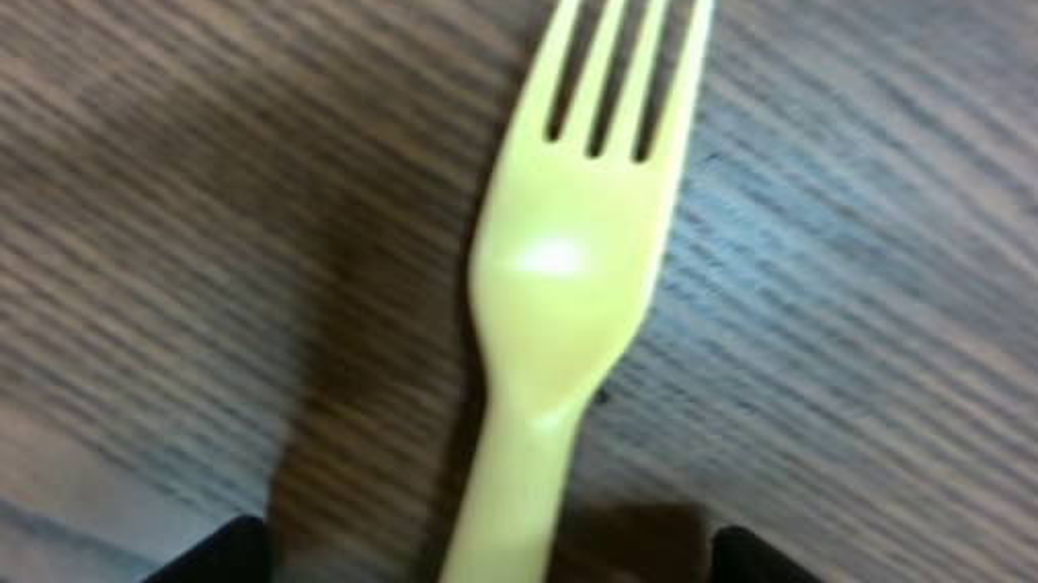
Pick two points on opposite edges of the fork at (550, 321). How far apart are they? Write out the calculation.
Actual size ≈ 2.2 cm
Edges: (473, 302), (628, 341)
Apparent size = sqrt((628 - 473)^2 + (341 - 302)^2) = 160 px
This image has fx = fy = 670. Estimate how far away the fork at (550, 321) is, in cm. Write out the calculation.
Depth = focal length * actual size / apparent size = 670 * 2.2 / 160 = 9.2 cm
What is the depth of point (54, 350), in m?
0.097
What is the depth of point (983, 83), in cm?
9.5
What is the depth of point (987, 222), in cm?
9.7
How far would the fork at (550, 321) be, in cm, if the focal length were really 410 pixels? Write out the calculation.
Depth = focal length * actual size / apparent size = 410 * 2.2 / 160 = 5.6 cm
